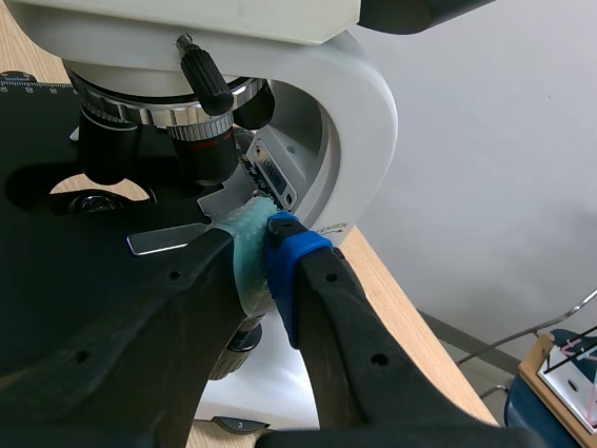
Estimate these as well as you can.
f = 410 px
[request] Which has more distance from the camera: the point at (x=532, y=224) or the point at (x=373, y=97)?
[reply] point at (x=532, y=224)
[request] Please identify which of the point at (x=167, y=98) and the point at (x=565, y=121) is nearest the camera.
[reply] point at (x=167, y=98)
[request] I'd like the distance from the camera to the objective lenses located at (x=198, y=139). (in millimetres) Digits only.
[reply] 146
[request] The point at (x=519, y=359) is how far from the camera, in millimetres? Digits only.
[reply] 1408
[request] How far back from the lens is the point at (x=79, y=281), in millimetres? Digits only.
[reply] 143
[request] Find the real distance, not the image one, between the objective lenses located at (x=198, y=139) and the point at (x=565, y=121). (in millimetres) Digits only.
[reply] 1125
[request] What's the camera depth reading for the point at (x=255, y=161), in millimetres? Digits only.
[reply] 248
